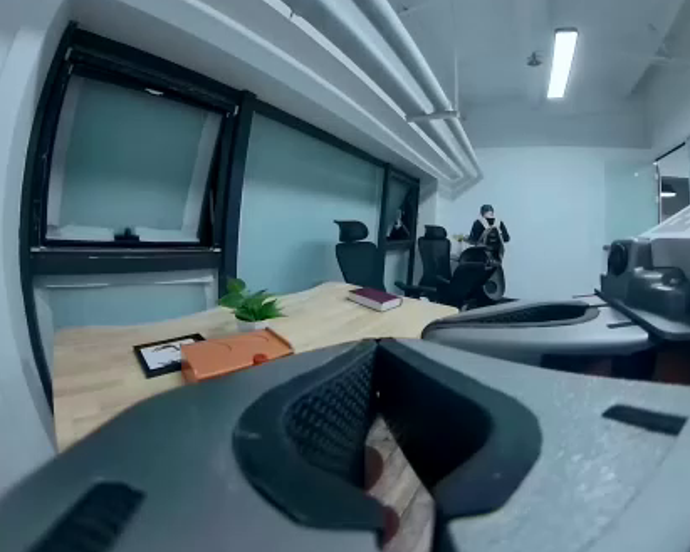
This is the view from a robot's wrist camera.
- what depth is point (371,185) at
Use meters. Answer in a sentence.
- Relative to the camera, point (371,185) sits at a depth of 2.414 m.
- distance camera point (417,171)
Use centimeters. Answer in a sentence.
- Seen from the camera, point (417,171) lies at a depth of 277.7 cm.
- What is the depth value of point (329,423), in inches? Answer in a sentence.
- From the viewpoint of this photo, point (329,423) is 3.2 in away.
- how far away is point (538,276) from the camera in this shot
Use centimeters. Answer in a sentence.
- The camera sees point (538,276) at a depth of 319.9 cm.
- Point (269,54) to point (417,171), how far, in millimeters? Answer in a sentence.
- The distance from point (269,54) to point (417,171) is 2271 mm.
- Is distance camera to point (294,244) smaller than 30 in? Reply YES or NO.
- NO
